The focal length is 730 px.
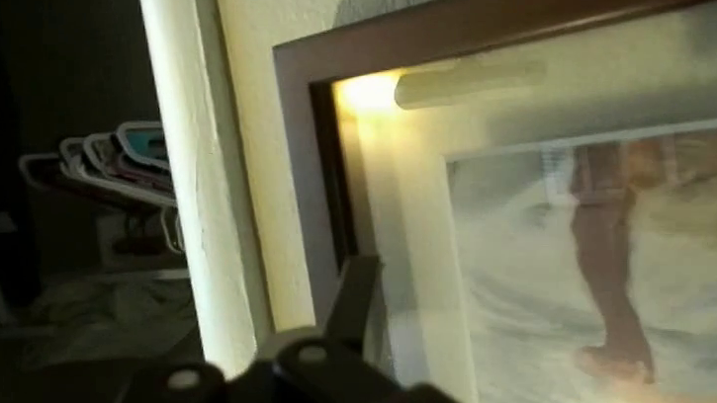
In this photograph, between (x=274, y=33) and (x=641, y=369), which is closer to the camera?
(x=641, y=369)

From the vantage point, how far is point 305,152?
0.262 m

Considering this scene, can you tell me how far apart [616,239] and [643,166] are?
2.2 cm

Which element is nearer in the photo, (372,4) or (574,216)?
(574,216)

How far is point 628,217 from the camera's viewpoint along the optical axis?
0.646 feet

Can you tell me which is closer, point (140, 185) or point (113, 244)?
point (140, 185)

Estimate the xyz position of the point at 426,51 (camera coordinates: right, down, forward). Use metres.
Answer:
(0.021, -0.046, 0.223)

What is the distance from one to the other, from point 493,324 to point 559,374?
0.026 m

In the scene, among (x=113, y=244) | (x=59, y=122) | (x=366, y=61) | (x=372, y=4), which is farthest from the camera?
(x=59, y=122)

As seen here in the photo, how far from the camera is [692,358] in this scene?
0.190 meters

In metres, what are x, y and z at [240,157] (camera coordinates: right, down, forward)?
(-0.052, -0.020, 0.333)

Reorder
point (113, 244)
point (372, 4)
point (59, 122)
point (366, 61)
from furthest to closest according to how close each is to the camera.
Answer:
point (59, 122) → point (113, 244) → point (372, 4) → point (366, 61)

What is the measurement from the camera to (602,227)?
202mm

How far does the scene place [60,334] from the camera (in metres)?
2.034

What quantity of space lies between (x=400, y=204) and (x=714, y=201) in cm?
10.8

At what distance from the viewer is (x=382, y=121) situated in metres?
0.255

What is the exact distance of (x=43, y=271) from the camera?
2.190m

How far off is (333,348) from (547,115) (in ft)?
0.410

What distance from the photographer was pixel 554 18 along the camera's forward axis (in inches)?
7.65

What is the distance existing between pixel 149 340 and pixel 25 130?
2.855 feet

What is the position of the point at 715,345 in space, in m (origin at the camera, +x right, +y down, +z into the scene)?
(0.095, 0.039, 0.186)

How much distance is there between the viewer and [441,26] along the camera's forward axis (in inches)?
8.51

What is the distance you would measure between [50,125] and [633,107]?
7.299 feet
